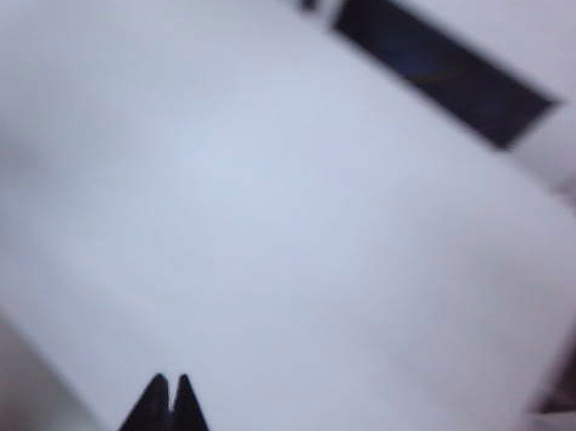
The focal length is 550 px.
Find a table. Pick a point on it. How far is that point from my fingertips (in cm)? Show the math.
Where the fingertips would meet: pixel (168, 381), depth ≈ 9.6 cm
Table: pixel (213, 192), depth ≈ 54.1 cm
Ahead = object depth - fingertip depth = 54.1 - 9.6 = 44.5 cm
Right of the fingertips ≈ 0.3 cm
Down from the fingertips ≈ -1.1 cm
Distance = sqrt(ahead^2 + right^2 + down^2) = sqrt(44.5^2 + 0.3^2 + (-1.1)^2) = 44.5 cm
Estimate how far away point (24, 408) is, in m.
1.14
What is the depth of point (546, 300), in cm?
51.8
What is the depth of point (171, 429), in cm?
8.7
